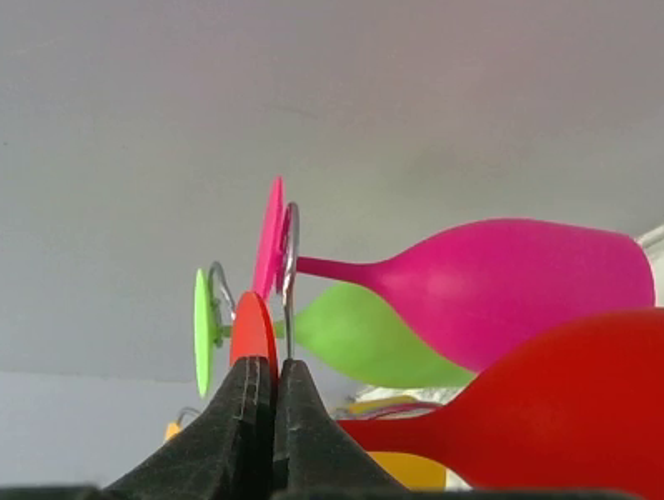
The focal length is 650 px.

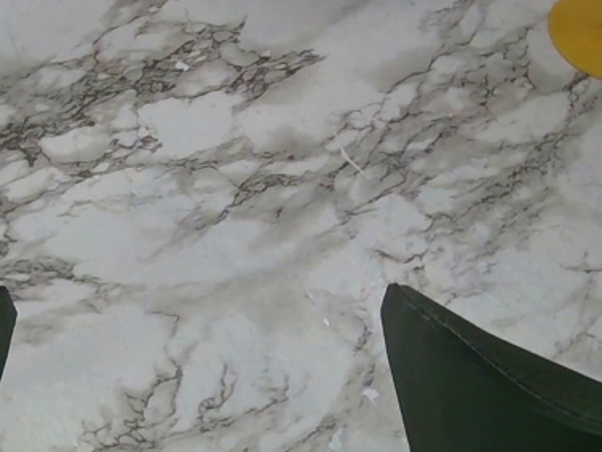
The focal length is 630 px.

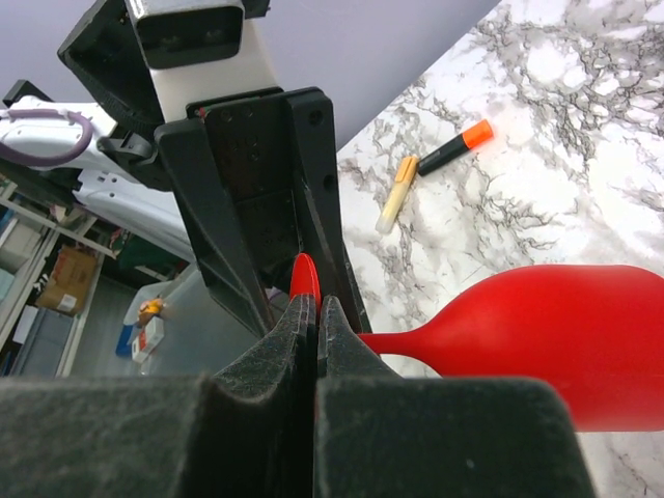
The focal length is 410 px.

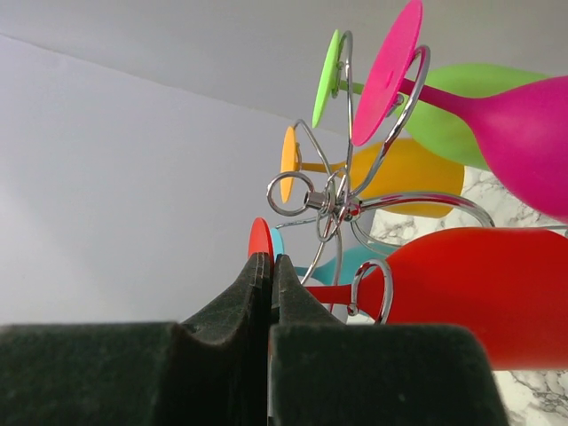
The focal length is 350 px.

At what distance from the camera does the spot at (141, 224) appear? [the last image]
31.2 inches
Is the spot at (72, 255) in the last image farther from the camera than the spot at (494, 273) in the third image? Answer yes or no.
yes
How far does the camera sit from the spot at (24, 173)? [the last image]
28.8 inches
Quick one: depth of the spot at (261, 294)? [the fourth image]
3.9 inches
